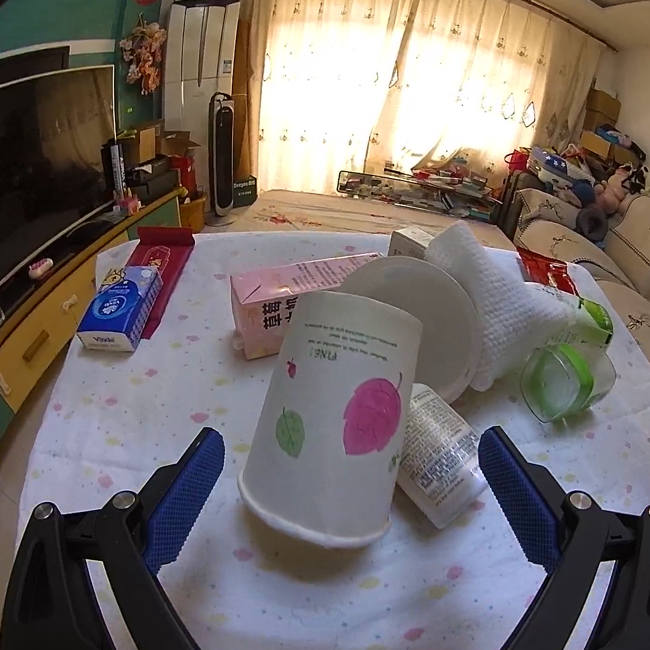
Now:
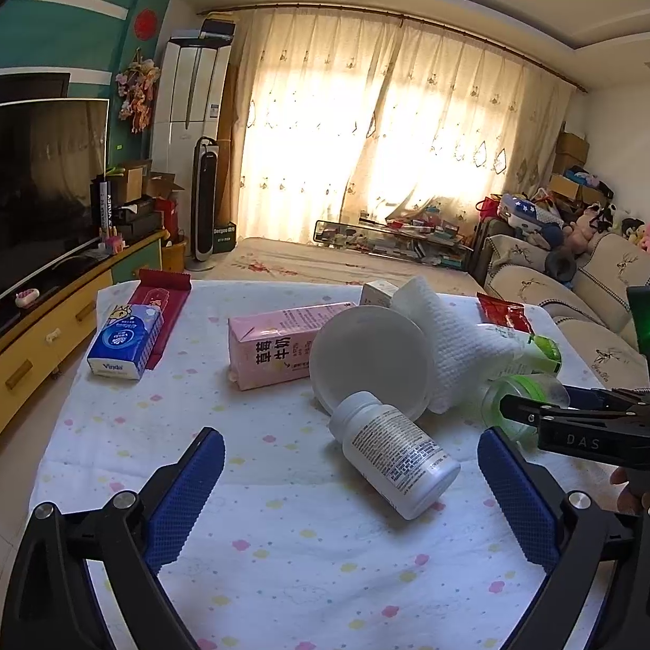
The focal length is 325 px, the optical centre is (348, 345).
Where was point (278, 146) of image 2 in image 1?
[297, 98]
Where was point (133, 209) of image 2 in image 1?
[147, 169]
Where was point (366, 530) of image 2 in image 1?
[392, 536]
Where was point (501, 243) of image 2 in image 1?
[532, 197]
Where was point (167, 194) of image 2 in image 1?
[183, 152]
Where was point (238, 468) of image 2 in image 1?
[241, 457]
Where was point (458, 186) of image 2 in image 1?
[485, 137]
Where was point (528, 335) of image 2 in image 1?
[577, 299]
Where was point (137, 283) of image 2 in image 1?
[136, 242]
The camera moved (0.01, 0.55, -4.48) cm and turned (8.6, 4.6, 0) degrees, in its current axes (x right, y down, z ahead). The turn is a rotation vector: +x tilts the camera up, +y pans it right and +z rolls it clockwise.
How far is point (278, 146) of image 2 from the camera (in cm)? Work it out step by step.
Same point in image 1: (297, 98)
Lens distortion: too large to triangulate
Depth by eye ≈ 227.2 cm
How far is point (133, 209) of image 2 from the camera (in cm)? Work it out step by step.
Same point in image 1: (147, 169)
Lens distortion: too large to triangulate
Depth by eye ≈ 143.9 cm
